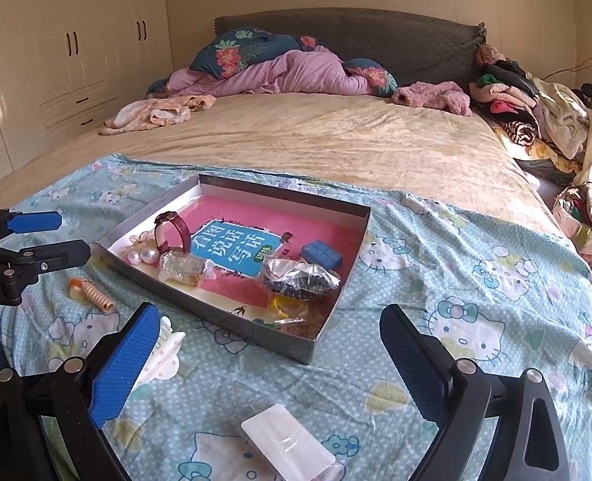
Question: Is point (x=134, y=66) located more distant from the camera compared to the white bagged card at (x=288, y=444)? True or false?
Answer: true

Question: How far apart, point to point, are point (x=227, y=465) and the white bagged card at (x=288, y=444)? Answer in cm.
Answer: 5

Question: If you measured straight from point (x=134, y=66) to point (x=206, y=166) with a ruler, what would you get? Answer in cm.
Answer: 245

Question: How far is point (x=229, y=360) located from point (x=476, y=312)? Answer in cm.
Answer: 26

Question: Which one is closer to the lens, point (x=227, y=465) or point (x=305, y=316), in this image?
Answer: point (x=227, y=465)

